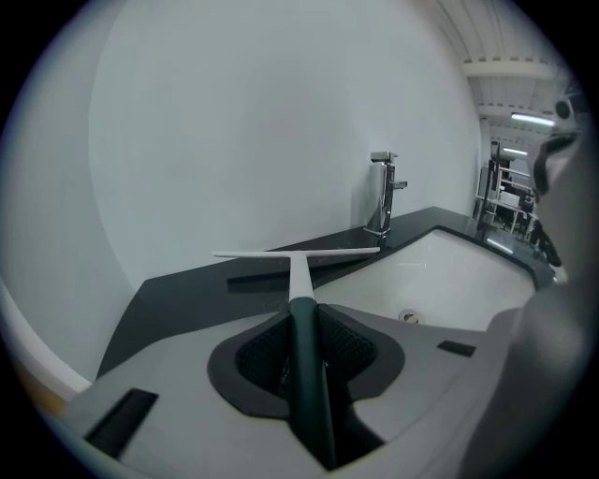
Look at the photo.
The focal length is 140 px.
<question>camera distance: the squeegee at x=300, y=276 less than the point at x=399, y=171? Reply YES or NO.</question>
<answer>YES</answer>
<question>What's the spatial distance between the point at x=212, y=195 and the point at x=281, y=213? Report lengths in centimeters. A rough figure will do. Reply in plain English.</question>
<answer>12 cm</answer>
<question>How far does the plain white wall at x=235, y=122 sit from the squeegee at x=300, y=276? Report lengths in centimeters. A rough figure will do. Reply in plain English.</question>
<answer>Roughly 23 cm in a straight line.</answer>
